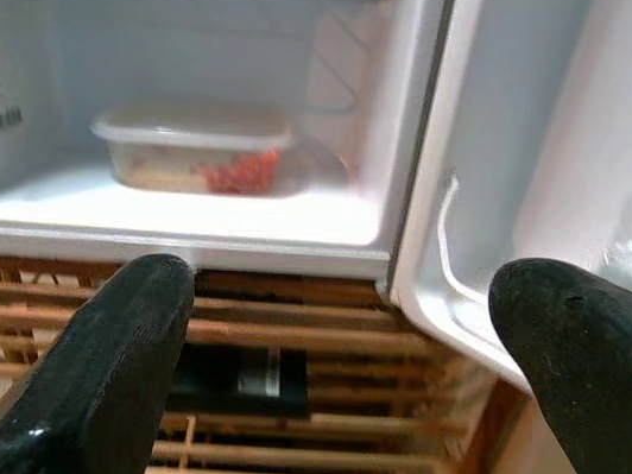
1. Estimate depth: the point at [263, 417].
50.2 centimetres
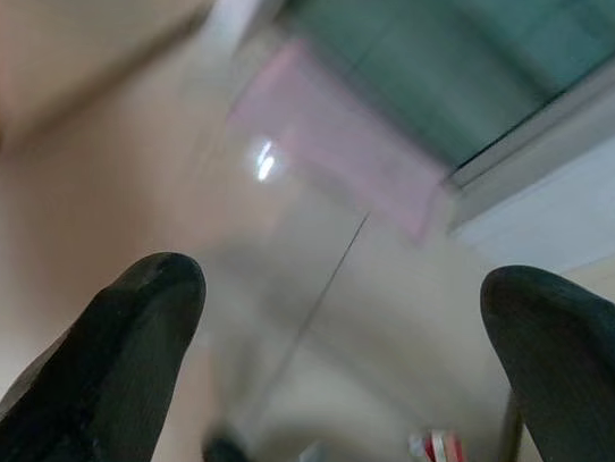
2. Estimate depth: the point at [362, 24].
100.3 centimetres
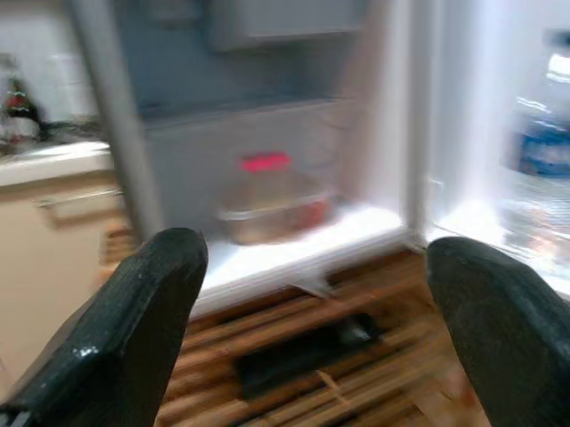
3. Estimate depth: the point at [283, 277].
48.7 centimetres
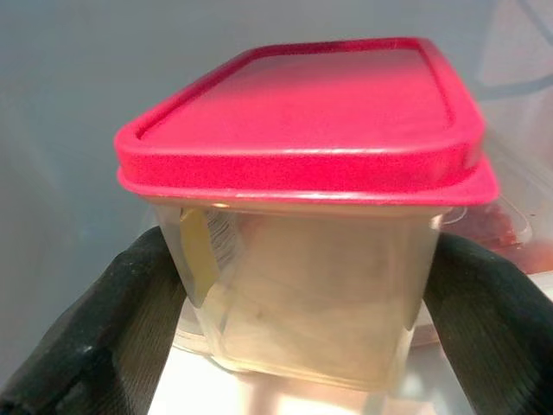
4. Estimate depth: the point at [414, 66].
10.3 centimetres
